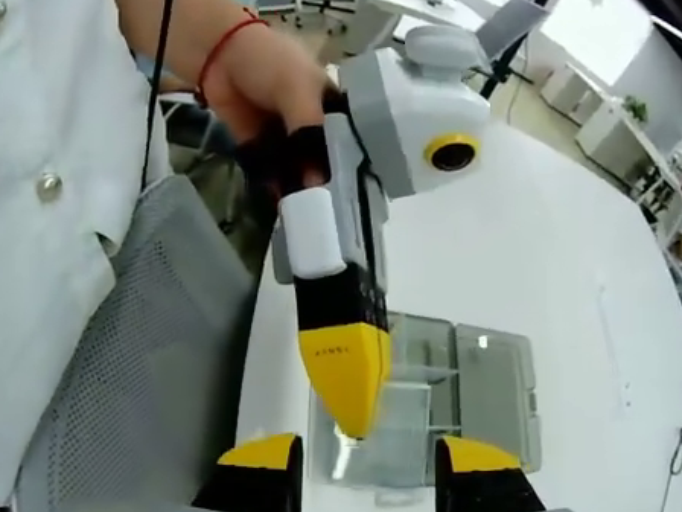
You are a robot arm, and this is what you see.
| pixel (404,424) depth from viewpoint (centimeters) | 28 |
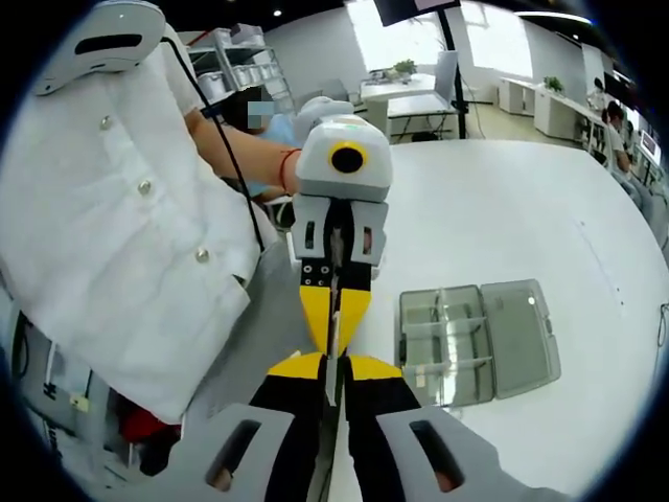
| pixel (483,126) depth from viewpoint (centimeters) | 236 |
